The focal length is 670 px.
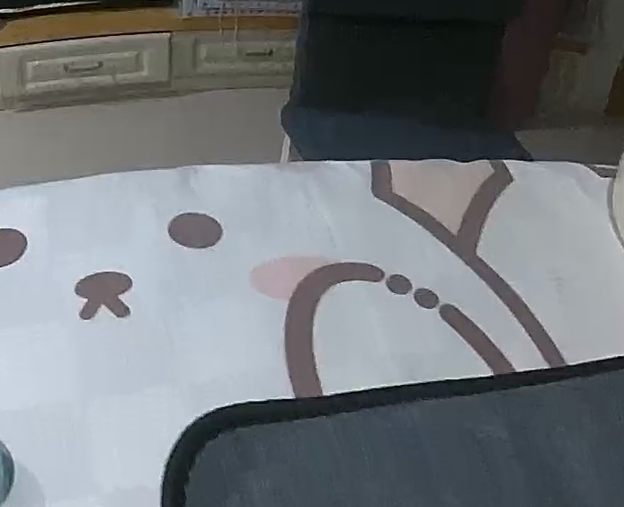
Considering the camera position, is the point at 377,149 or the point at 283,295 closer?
the point at 283,295

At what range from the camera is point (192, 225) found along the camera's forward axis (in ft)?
1.01

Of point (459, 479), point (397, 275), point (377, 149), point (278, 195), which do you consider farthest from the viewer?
point (377, 149)

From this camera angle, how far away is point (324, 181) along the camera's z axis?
352 mm

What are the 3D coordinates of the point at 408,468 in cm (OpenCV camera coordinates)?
(3.5, 7.2, 22.3)

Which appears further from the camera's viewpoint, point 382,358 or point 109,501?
point 382,358

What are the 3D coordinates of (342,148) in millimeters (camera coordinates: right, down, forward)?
(47, -154, 984)

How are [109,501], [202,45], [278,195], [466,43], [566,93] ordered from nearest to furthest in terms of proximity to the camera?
[109,501] < [278,195] < [466,43] < [202,45] < [566,93]

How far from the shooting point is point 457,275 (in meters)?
0.32

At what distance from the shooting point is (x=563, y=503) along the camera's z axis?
0.22 metres

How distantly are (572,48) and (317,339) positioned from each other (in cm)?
226.0

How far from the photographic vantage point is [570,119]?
231.6 centimetres

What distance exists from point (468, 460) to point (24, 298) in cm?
18.7

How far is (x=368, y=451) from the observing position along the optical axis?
22.5 cm

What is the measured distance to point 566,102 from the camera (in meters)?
2.34

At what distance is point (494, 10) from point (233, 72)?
100.5cm

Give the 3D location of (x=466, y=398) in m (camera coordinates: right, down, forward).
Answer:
(0.061, 0.054, 0.253)

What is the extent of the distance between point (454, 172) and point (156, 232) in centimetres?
17.8

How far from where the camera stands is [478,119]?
1.14m

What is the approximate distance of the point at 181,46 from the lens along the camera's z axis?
178.8cm

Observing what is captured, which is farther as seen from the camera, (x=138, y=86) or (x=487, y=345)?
(x=138, y=86)

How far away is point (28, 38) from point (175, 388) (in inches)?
65.81

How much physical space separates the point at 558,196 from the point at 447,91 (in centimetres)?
78.2
